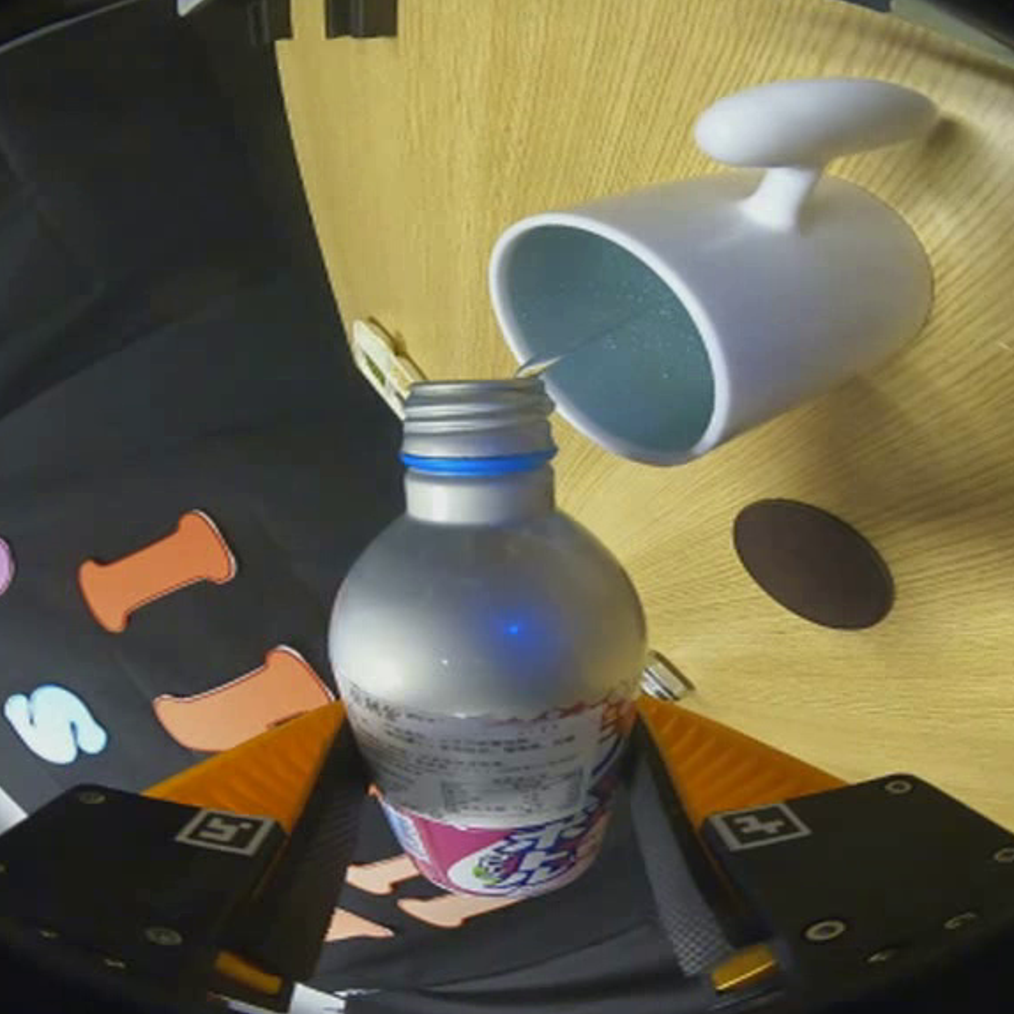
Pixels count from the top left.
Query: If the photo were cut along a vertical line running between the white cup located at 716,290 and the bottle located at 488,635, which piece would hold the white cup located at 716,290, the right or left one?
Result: right
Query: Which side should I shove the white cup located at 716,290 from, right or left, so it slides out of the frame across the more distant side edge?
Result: right
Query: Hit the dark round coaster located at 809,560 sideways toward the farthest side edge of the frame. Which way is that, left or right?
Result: left
